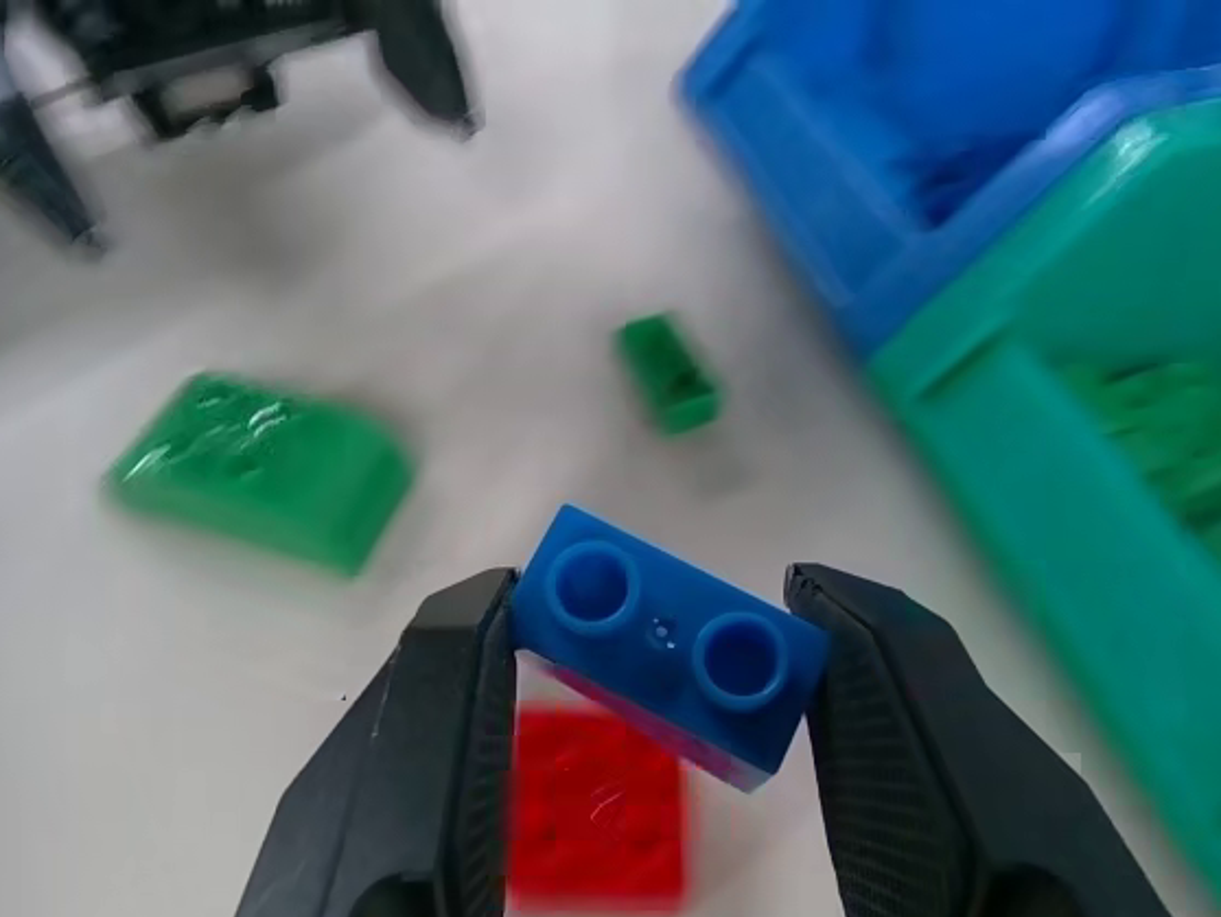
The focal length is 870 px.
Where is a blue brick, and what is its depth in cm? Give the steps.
Position in the image: (716, 668)
Endpoints: (521, 578), (798, 717)
Apparent size = √((798 − 521)² + (717 − 578)²) = 310 px
Actual size ≈ 3.2 cm
Distance from the camera = focal length × actual size ÷ apparent size = 870 × 3.2 ÷ 310 = 9.0 cm
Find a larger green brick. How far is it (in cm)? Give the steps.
Position in the image: (272, 469)
Endpoints: (145, 429), (396, 506)
Apparent size = √((396 − 145)² + (506 − 429)²) = 263 px
Actual size ≈ 5.6 cm
Distance from the camera = focal length × actual size ÷ apparent size = 870 × 5.6 ÷ 263 = 18.5 cm
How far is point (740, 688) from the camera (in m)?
0.089
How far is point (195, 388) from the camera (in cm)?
19.4
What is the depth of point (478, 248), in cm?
26.2
